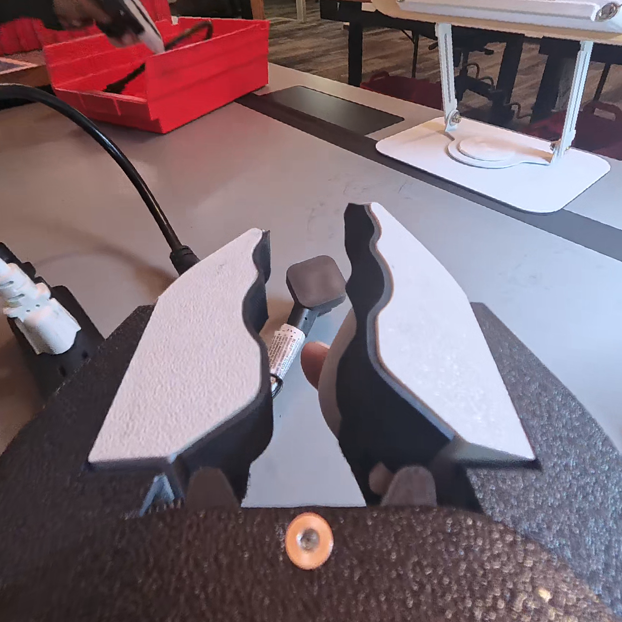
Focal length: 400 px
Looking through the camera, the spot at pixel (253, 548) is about 5.5 cm away.
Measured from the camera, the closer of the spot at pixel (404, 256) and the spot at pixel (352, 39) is the spot at pixel (404, 256).
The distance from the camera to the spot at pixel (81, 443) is 7.0 cm.
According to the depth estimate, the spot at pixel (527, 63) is 315.4 cm from the camera.
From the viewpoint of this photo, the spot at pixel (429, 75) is 309.9 cm away.
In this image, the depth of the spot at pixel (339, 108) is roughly 58.3 cm.
